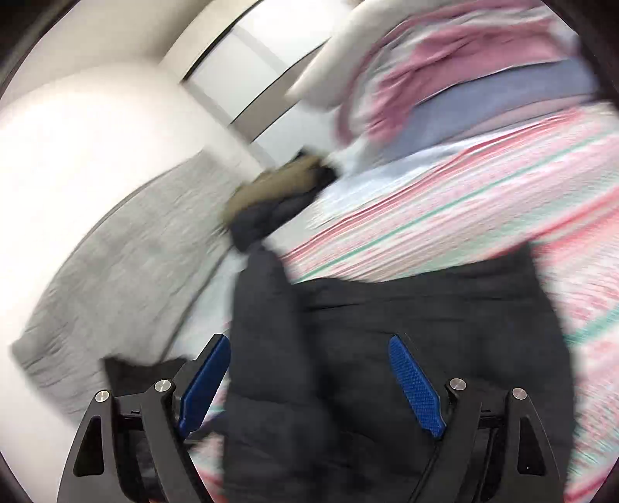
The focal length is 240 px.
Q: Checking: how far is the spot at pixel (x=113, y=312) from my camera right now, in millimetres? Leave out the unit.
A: 739
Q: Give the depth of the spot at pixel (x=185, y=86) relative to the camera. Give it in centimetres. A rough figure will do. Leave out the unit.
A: 176
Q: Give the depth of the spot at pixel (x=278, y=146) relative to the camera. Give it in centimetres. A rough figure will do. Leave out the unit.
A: 209
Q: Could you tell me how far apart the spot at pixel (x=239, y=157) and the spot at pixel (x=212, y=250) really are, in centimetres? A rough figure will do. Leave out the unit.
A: 122
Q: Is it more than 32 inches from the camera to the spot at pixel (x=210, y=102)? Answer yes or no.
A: yes
